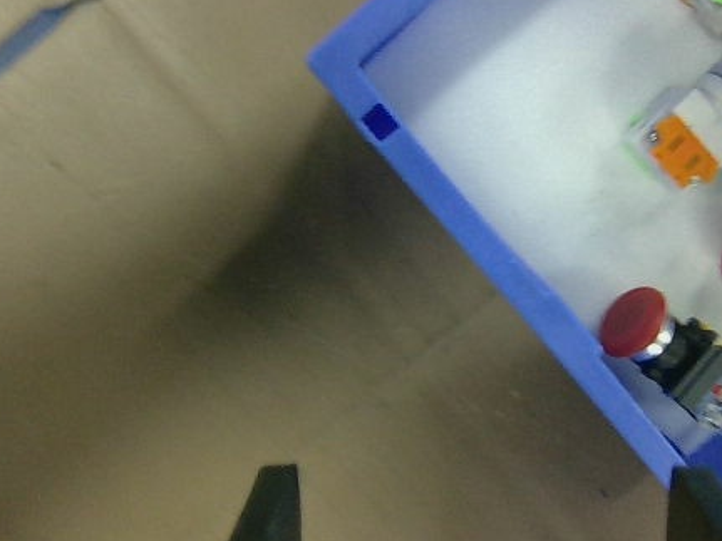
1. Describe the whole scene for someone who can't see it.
The camera looks down at a plain brown surface, with part of a blue-edged, white-bottomed container on the right. Inside the container are a few small parts, including one with a round red top and one with an orange section. Dark gripper tips show along the bottom edge, and the picture is a bit blurry.
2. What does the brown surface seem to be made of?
It looks like it is made of cardboard or a similar brown board.
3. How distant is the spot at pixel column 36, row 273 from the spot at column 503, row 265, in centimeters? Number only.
24.4
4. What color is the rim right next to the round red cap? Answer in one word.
Blue
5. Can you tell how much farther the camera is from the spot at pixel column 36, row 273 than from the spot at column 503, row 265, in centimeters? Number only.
12.6
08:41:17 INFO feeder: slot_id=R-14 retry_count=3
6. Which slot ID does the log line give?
Slot R-14
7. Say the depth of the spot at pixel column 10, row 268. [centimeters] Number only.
39.1
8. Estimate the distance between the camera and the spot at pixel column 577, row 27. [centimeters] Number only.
35.9
